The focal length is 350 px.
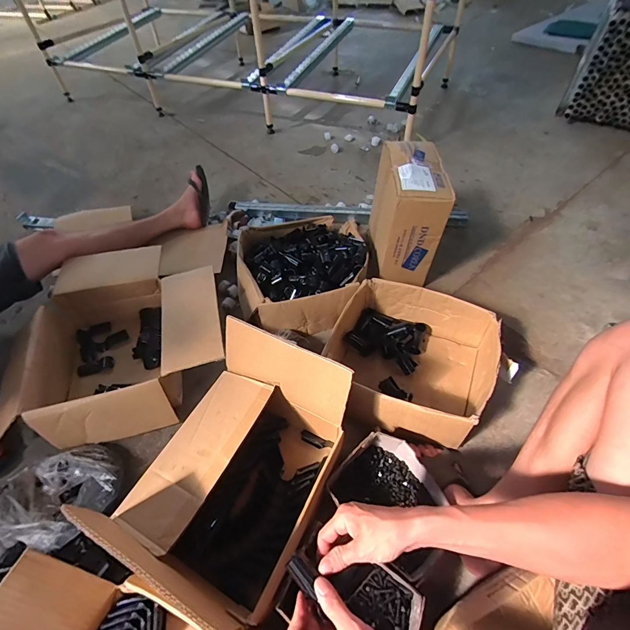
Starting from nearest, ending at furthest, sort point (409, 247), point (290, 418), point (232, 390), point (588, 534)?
1. point (588, 534)
2. point (232, 390)
3. point (290, 418)
4. point (409, 247)

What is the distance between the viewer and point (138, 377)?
84.9 cm

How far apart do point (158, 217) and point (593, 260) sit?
139.0 centimetres

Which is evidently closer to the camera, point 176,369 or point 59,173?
point 176,369

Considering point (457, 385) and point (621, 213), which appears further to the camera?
point (621, 213)

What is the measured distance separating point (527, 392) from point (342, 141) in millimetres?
1250

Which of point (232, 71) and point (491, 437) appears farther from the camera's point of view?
point (232, 71)

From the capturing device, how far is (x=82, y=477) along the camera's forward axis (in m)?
0.686

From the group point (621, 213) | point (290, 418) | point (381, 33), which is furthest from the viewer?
point (381, 33)

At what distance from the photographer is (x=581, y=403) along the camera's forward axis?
48.2 cm

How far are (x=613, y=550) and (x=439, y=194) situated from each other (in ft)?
2.253

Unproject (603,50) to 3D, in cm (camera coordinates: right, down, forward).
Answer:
(119.3, -109.6, 144.2)

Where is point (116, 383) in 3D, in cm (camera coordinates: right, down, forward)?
(-48.2, 16.7, 84.5)

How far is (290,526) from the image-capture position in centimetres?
64.2

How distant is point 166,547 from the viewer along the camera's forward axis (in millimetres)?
502

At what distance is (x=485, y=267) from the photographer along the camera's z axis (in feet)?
3.550

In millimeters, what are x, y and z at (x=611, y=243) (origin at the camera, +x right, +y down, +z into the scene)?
(985, -236, 1158)

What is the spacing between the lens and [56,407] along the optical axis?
0.690m

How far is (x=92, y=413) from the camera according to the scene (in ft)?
2.353

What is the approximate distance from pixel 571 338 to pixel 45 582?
1.158m

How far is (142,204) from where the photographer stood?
137.1 centimetres

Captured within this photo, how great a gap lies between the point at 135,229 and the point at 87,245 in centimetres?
14.4

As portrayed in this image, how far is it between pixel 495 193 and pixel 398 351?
0.859m
